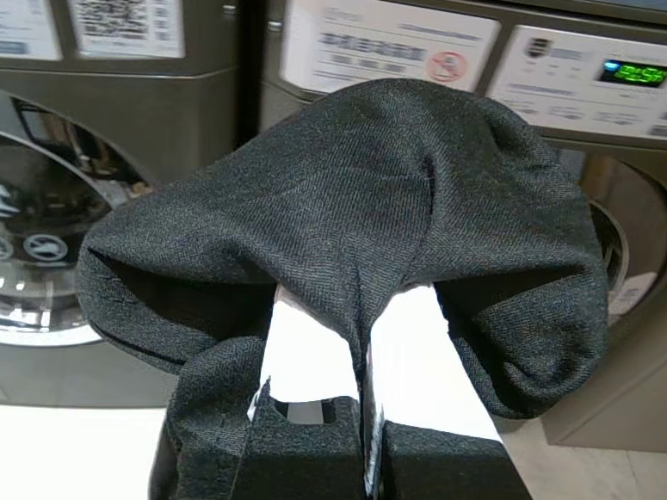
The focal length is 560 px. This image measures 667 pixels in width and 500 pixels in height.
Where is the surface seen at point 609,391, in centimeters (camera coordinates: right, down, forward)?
(54.0, 28.0, 112.5)

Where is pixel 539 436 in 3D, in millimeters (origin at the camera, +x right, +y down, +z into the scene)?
(478, 438, 1327)

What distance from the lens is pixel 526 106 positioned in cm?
59.0

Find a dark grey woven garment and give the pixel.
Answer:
(351, 210)

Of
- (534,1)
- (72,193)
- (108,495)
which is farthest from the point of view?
(108,495)

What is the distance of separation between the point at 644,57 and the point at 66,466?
3.927ft

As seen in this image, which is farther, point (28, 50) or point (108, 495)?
point (108, 495)

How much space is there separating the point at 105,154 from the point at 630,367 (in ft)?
3.177

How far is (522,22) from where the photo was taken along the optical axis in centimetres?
52.4

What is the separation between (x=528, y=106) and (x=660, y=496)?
1.130 meters

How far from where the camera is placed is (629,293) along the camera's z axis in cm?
87.2

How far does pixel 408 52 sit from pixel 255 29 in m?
0.165

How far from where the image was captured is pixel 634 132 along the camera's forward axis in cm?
61.9

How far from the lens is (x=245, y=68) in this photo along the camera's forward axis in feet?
2.067

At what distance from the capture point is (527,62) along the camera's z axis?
554 mm

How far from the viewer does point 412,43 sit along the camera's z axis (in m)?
0.543

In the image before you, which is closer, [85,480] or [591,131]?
[591,131]

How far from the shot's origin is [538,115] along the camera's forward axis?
599 millimetres
